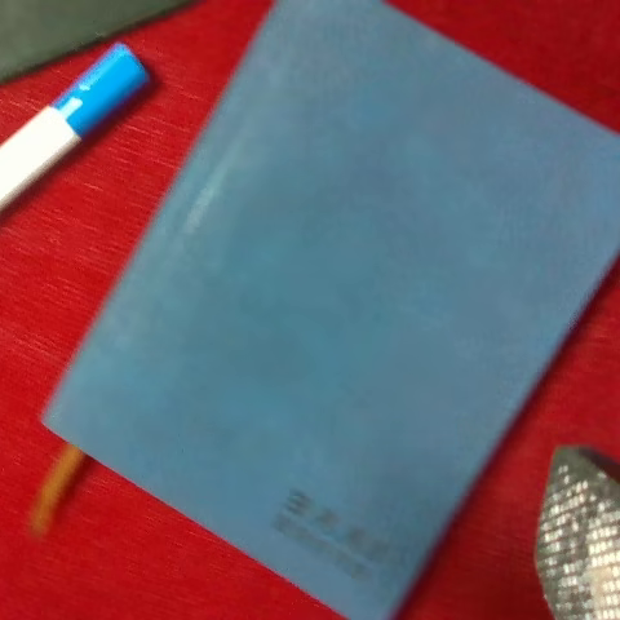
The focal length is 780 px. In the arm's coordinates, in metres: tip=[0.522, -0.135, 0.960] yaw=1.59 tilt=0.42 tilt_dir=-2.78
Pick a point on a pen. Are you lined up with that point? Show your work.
Pen: pixel (1, 175)
Spot straight below the gripper: (270, 383)
Offset right in the picture ≈ -0.107 m
Offset up in the picture ≈ 0.083 m
Picture right, in the arm's axes = (cos(yaw), sin(yaw)) = (cos(1.59), sin(1.59)) = (-0.019, 1.000)
Picture up, in the arm's axes = (-sin(yaw), cos(yaw)) = (-1.000, -0.019)
Move = offset right × picture right + offset up × picture up = -0.107 × (-0.019, 1.000) + 0.083 × (-1.000, -0.019) = (-0.081, -0.109) m
Goal = tip + move = (0.522, -0.135) + (-0.081, -0.109) = (0.441, -0.244) m
Distance to move = √((-0.081)² + (-0.109)²) = 0.136 m
Lined up (within 0.02 m)? 0.136 ≥ 0.02, so no
